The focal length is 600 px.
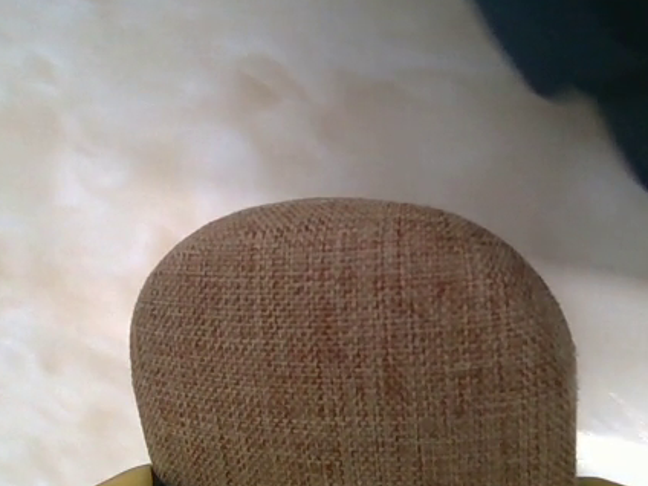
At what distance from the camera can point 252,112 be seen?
0.517 ft

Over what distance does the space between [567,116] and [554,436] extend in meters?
0.09

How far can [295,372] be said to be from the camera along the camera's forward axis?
67mm

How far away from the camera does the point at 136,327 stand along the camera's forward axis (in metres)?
0.08

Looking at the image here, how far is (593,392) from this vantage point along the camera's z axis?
0.14 meters

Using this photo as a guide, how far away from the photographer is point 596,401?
13.8cm

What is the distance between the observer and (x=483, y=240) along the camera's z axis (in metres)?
0.06

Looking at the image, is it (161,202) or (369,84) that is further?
(161,202)

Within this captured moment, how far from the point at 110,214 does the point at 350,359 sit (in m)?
0.14

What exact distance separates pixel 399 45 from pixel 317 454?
0.336ft

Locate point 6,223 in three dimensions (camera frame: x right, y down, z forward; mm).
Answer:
(-99, -6, 196)

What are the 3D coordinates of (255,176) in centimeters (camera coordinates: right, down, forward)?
(-1.7, -1.7, 16.1)

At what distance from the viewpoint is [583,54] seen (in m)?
0.09

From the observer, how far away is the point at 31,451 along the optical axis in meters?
0.21

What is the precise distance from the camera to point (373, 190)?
0.490 feet

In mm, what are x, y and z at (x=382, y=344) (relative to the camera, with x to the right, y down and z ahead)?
(6, 11, 63)

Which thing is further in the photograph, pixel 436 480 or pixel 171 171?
pixel 171 171

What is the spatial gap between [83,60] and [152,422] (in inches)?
5.07

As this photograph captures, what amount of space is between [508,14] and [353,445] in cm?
7.7

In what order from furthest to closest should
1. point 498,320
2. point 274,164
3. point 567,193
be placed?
point 274,164 → point 567,193 → point 498,320

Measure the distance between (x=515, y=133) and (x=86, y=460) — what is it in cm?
17.3

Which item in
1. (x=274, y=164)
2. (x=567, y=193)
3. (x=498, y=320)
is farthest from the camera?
(x=274, y=164)

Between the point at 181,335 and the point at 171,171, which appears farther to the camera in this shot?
the point at 171,171
